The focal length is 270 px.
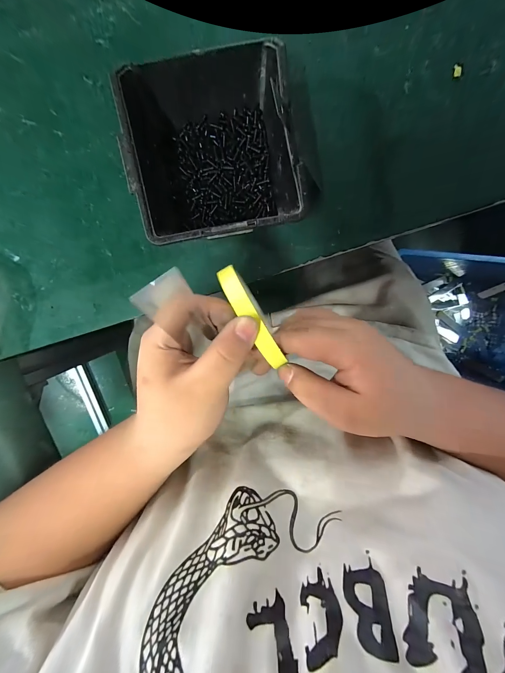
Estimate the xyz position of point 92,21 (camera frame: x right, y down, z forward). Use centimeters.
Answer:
(-13.5, -26.5, 22.5)

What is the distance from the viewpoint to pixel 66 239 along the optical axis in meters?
0.25

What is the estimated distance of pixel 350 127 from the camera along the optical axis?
24.1 cm

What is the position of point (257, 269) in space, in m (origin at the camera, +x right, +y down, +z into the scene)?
(0.005, -0.065, 0.260)

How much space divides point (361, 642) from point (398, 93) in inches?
15.13

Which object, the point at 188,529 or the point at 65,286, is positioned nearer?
the point at 188,529

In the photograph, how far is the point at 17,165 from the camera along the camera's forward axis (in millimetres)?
237

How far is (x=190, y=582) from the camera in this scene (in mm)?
157

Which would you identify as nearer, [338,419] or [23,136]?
[338,419]

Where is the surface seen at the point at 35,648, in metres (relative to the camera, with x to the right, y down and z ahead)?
(-0.133, 0.191, 0.164)

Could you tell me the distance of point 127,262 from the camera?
254 millimetres

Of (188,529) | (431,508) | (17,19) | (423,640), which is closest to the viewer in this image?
(423,640)

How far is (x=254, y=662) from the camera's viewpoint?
12.7 centimetres

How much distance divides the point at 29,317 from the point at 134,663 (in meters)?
0.27

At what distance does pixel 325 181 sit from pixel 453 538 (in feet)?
0.91

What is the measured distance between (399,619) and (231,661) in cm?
8.2

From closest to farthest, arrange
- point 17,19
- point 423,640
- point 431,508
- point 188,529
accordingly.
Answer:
point 423,640, point 431,508, point 188,529, point 17,19

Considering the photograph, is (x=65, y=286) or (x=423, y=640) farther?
(x=65, y=286)

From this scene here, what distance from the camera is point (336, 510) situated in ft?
0.62

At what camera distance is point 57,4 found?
221 mm

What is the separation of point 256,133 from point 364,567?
316 millimetres

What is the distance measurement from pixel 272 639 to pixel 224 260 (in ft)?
0.84

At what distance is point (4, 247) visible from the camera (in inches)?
9.80
